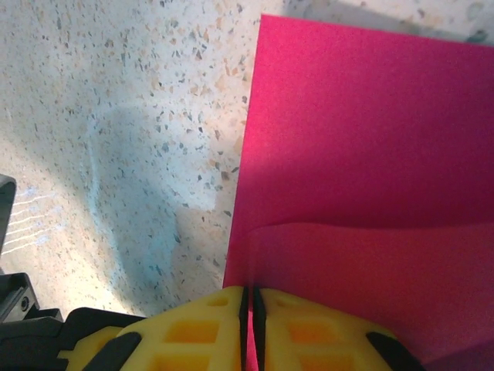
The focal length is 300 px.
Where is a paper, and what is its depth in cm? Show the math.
Position in the image: (364, 212)
Edge pixels: (358, 315), (397, 35)
Apparent size = √((397 - 358)² + (315 - 35)²) = 283 px
Real size ≈ 5.7 cm
Distance from the camera = focal length × real size / apparent size = 300 × 5.7 / 283 = 6.0 cm
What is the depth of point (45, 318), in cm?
10.3
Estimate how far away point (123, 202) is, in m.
0.14
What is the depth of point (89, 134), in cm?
14.2
